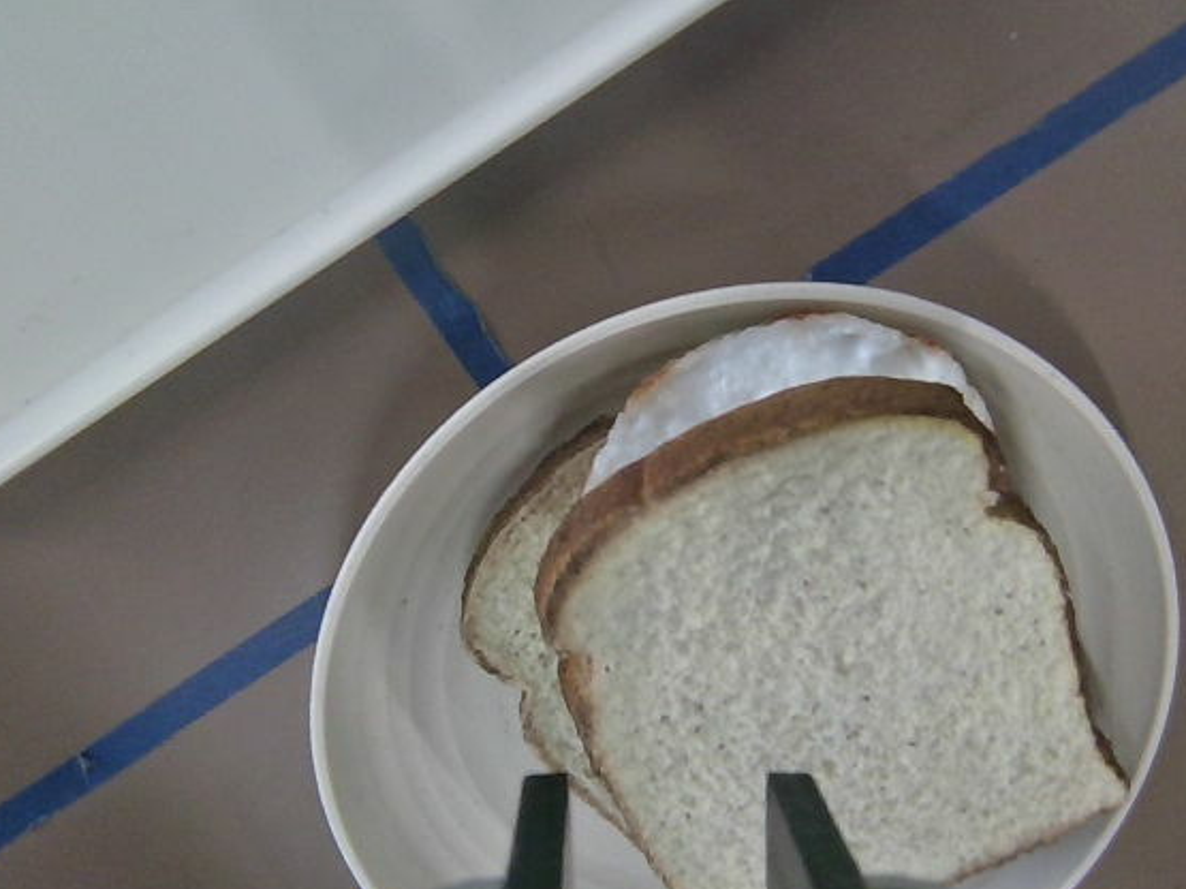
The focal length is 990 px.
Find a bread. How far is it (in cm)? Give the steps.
Pixel: (815, 588)
Opposite edges: (587, 747), (1056, 560)
Apparent size = sqrt((1056 - 587)^2 + (747 - 560)^2) = 505 px
Physical size ≈ 9.9 cm
Depth = focal length * physical size / apparent size = 990 * 9.9 / 505 = 19.4 cm
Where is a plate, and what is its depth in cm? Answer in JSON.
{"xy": [422, 753], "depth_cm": 23.9}
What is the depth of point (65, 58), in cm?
19.0
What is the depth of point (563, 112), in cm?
20.3
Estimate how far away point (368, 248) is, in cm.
20.9
